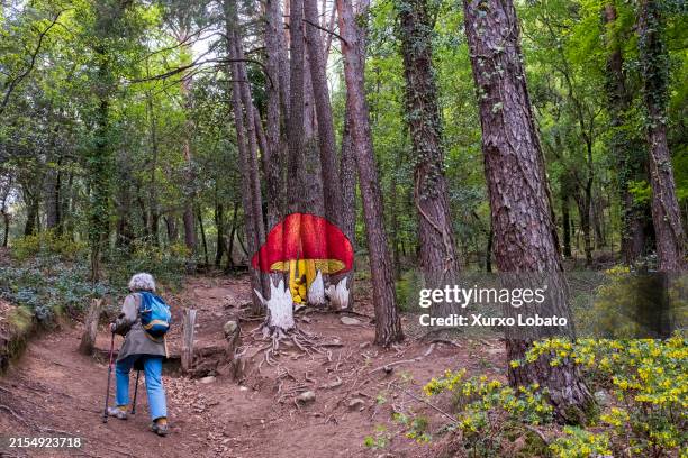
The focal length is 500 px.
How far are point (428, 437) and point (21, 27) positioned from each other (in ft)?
44.1

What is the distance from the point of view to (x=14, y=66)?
12602mm

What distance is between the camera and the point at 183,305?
15680 millimetres

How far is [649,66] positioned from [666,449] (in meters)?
9.55

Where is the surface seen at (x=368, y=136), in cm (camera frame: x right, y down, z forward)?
(37, -142, 766)

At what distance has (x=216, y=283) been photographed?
813 inches

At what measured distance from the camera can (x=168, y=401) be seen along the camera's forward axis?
7.59 metres

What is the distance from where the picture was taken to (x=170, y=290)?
650 inches

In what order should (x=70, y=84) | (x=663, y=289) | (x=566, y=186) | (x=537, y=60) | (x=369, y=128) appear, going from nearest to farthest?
(x=663, y=289) → (x=369, y=128) → (x=70, y=84) → (x=537, y=60) → (x=566, y=186)

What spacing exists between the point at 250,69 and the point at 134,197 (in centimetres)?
753

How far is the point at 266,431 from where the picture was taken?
673 centimetres

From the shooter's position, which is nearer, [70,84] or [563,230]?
[70,84]

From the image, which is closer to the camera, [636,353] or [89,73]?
[636,353]

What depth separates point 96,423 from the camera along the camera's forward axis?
558 centimetres

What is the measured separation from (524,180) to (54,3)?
42.1ft

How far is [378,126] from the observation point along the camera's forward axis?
65.0ft

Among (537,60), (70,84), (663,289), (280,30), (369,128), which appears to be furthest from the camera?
(537,60)

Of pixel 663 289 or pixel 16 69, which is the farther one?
pixel 16 69

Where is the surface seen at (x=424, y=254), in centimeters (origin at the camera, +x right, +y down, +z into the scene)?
(126, 40, 783)

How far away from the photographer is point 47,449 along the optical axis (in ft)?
14.4

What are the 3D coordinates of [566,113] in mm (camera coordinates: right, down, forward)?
(10135, -5260, 22844)

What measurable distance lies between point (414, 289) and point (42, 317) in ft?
25.7

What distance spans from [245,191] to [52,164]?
18.3 feet
